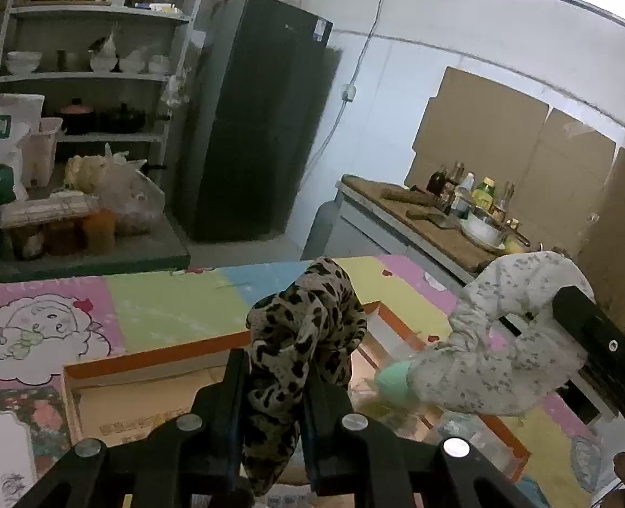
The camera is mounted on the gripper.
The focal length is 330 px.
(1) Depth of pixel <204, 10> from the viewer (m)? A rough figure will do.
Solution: 1.57 m
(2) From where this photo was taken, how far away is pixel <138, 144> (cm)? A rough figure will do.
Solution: 161 cm
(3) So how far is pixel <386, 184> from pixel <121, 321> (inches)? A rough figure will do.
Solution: 49 in
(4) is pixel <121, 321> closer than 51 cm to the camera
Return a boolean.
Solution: true
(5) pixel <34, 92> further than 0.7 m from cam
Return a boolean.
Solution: true
